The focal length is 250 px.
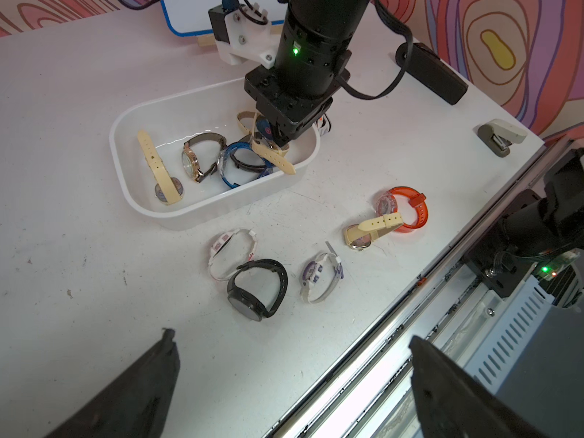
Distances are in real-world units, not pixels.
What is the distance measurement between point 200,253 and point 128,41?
16.42 inches

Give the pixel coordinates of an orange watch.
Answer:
(401,208)

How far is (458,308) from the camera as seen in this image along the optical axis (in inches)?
12.78

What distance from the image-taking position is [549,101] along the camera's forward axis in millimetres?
491

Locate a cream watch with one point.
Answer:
(368, 231)

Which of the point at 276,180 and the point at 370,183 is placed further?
the point at 370,183

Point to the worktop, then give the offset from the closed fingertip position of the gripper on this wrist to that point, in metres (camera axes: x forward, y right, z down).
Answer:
(34, 189), offset (0.217, -0.332, -0.085)

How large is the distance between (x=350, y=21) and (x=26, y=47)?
1.856 feet

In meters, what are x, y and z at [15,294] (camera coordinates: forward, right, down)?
(0.265, -0.301, 0.077)

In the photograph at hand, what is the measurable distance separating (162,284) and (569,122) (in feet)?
2.533

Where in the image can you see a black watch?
(257, 288)

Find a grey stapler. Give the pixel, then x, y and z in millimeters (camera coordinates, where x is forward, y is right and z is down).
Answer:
(501, 136), at (434, 372, -137)

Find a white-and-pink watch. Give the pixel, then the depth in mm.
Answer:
(230,250), 315 mm

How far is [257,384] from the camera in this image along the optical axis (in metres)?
0.263

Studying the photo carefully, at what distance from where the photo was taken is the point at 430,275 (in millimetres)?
343

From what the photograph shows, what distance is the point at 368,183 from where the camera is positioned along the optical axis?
0.386 meters

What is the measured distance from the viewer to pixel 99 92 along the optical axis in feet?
1.276

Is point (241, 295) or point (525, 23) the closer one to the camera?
point (241, 295)

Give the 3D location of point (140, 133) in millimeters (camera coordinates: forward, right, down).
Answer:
(300, -187, -100)

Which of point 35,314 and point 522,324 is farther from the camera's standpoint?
point 522,324

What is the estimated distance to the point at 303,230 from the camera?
34.0 centimetres

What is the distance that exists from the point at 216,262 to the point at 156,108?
0.206 meters

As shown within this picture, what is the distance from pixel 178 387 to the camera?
253 millimetres
